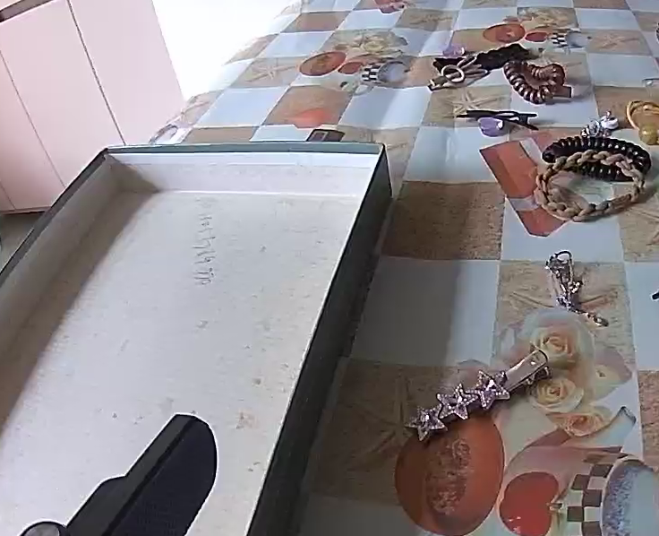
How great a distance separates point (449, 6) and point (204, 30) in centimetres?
44.7

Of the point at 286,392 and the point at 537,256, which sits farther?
the point at 537,256

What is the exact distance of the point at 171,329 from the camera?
0.28 metres

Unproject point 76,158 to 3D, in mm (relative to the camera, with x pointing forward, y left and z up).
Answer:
(1318, 671, 275)

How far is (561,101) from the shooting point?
371mm

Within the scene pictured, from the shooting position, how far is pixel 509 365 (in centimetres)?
22.7

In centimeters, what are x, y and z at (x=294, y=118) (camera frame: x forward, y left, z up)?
(42.2, 3.0, 11.5)

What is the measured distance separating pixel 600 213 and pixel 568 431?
13.6cm

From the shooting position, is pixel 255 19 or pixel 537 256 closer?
pixel 537 256

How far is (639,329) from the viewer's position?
22.0cm

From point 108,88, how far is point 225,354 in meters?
1.07

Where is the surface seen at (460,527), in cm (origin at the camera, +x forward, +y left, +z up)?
(18.2, -4.4, -9.5)

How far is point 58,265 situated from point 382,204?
218 millimetres

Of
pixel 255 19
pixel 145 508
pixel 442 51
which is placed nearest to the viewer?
pixel 145 508

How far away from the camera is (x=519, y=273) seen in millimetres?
261

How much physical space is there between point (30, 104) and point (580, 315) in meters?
1.40

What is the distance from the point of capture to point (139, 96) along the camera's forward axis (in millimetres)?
1124

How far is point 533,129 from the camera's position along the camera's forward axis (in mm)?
350

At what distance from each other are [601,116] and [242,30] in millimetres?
649

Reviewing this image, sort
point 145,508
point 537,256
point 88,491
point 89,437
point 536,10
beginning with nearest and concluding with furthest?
point 145,508
point 88,491
point 89,437
point 537,256
point 536,10

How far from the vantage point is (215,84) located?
509 mm

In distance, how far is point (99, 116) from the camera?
119.3cm

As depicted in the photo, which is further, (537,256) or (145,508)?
(537,256)
